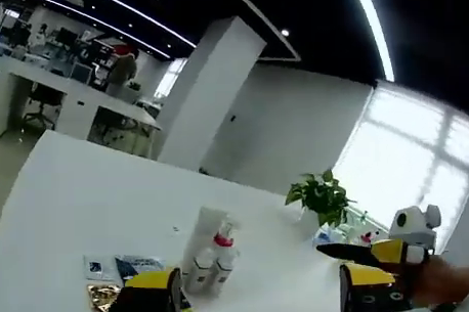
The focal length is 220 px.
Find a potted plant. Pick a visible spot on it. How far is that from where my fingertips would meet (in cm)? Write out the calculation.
Where the fingertips would meet: at (253, 253), depth: about 12.4 cm
Potted plant: at (320, 192), depth: about 111.5 cm
Ahead = object depth - fingertip depth = 111.5 - 12.4 = 99.1 cm
Right of the fingertips: about 33.4 cm
Down from the fingertips: about 6.9 cm
Distance = sqrt(ahead^2 + right^2 + down^2) = sqrt(99.1^2 + 33.4^2 + 6.9^2) = 104.8 cm
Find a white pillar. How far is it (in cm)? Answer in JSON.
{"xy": [210, 80], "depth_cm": 261.4}
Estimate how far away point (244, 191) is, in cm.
138.8
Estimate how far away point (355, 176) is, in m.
2.486
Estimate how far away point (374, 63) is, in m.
2.449
